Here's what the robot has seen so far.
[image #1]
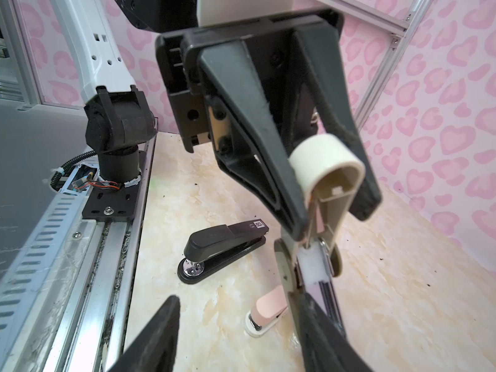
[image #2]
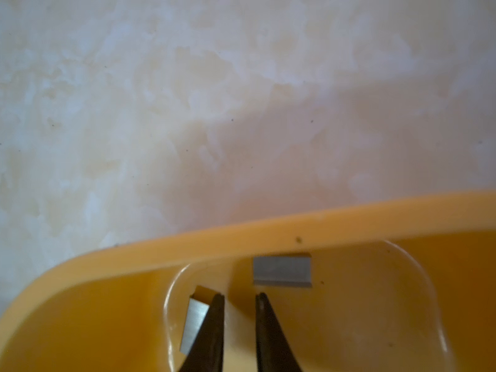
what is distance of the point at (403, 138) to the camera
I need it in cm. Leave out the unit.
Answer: 9.5
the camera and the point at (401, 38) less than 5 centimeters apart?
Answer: No
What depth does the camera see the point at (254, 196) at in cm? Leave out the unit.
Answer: 10.5
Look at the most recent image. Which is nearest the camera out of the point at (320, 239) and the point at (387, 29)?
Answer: point at (320, 239)
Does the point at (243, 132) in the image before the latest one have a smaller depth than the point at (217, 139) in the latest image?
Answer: Yes
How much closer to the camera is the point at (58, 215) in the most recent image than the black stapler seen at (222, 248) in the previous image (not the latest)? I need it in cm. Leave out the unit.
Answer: 15.2
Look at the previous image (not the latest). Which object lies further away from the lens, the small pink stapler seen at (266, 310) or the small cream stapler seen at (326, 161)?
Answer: small pink stapler
